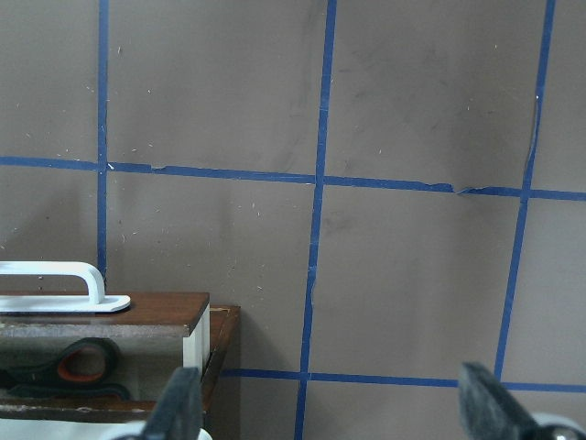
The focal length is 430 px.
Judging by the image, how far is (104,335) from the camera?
1.066ft

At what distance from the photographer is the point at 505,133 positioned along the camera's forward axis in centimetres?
47.3

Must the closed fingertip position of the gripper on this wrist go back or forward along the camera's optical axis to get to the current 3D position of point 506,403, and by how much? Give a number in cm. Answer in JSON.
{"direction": "back", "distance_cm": 4.5}

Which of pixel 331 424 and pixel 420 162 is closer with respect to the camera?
pixel 420 162

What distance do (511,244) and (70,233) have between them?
1.659 feet

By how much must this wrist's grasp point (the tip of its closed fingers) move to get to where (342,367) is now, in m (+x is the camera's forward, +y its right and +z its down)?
(0.352, 0.047, 0.118)

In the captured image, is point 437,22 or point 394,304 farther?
point 394,304

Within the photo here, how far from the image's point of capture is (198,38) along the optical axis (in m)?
0.452

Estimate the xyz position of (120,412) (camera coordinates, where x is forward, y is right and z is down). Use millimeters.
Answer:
(291, -119, 131)

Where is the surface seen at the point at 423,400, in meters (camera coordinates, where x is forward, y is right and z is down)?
(0.521, 0.159, 0.219)

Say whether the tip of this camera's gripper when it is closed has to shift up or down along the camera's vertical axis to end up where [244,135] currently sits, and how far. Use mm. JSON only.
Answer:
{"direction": "up", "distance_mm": 153}

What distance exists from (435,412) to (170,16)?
1.802 ft

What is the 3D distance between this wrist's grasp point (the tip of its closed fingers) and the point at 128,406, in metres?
0.199

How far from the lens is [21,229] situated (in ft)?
1.577

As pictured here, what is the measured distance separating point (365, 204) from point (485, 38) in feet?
0.721

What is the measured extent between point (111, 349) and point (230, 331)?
12.4cm

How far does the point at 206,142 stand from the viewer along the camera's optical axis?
0.470m

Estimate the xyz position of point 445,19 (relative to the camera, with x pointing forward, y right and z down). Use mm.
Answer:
(453, 162, -216)

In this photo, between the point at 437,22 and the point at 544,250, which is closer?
the point at 437,22

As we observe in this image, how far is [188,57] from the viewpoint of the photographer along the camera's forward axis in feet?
1.494

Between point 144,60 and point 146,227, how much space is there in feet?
0.595

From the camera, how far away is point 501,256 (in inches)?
19.46

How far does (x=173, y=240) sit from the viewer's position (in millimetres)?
486

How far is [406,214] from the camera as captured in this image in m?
0.485

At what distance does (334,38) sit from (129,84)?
0.226m
